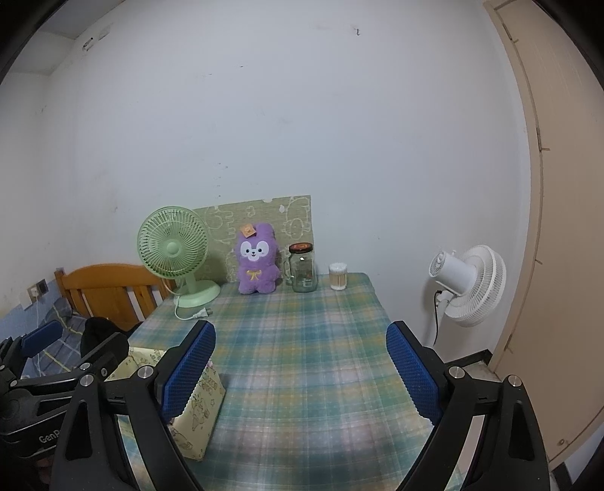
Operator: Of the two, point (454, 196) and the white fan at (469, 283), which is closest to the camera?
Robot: white fan at (469, 283)
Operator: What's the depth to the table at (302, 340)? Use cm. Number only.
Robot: 49.6
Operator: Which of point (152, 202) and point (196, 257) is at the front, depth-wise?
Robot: point (196, 257)
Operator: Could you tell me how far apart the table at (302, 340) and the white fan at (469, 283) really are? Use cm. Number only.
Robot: 55.6
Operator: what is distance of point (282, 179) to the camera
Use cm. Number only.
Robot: 70.9
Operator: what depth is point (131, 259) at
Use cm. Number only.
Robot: 79.5
